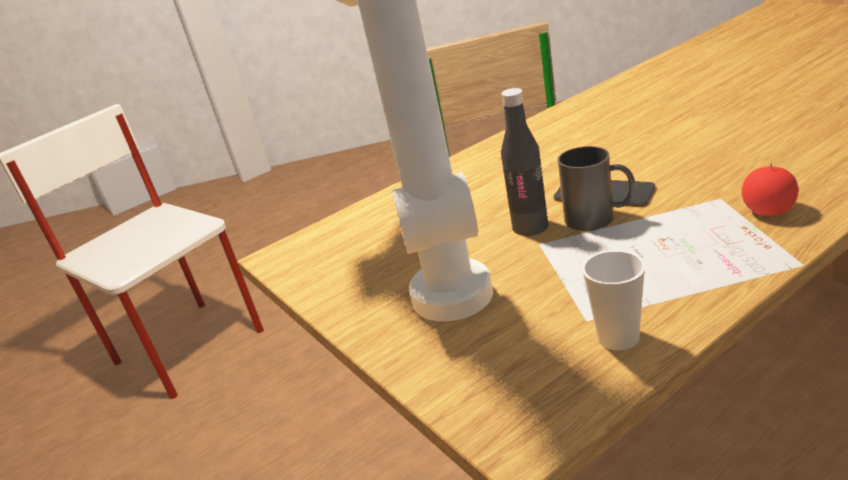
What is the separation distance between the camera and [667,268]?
0.965 metres

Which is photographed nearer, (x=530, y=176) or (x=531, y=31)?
(x=530, y=176)

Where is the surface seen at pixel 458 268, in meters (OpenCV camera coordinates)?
(0.047, 0.039, 0.945)

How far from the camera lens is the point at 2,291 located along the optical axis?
3257 mm

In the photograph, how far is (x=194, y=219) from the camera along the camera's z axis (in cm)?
239.1

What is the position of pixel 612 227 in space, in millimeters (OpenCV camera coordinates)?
(295, -20, 1085)

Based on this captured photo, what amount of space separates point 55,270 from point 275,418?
1.837 metres

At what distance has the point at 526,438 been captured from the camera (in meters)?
0.752

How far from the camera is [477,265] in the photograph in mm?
1002

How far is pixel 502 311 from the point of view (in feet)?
3.133

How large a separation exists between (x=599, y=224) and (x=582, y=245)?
54mm

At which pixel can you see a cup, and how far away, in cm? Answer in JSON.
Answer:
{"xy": [616, 298], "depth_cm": 79.4}

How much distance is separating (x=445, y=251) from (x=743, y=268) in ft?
1.316

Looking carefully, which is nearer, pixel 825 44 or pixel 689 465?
pixel 825 44

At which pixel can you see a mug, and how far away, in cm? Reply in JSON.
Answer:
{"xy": [590, 187], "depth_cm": 105.2}

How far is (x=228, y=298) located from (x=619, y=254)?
87.47 inches

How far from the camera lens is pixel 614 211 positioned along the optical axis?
1.126 m

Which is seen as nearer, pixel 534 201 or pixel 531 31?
pixel 534 201

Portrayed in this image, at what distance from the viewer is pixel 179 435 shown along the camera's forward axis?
2.146 meters
